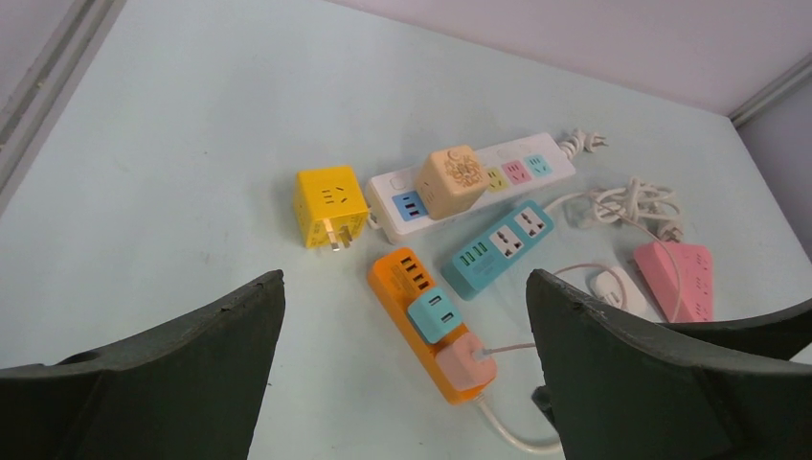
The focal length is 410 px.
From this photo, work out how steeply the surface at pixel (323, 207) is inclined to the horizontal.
1°
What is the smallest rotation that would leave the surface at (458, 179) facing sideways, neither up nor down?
86°
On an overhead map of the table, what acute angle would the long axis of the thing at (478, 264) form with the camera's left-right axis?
41°
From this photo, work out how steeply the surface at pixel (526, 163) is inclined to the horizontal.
0°
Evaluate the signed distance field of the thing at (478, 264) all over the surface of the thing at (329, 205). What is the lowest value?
9.8cm
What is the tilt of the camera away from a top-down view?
34°
